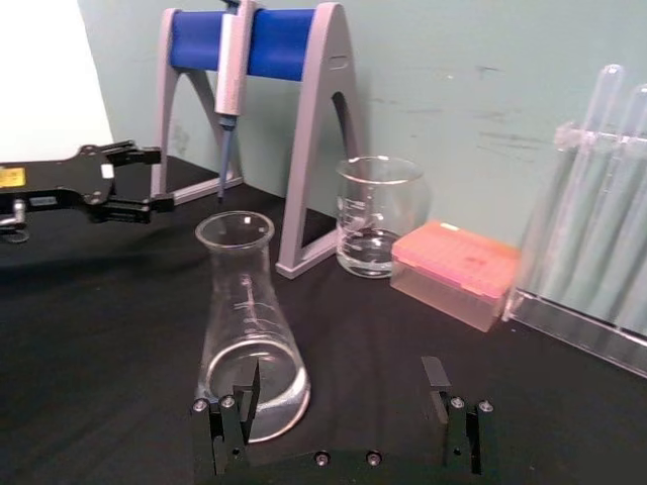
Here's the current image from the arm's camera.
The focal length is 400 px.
> Please report the distance between the lens and pixel (230, 279).
23.5 centimetres
> How far back from the lens is pixel (452, 286)?
38.3 centimetres
> Say the depth of pixel (609, 112).
30.1 centimetres
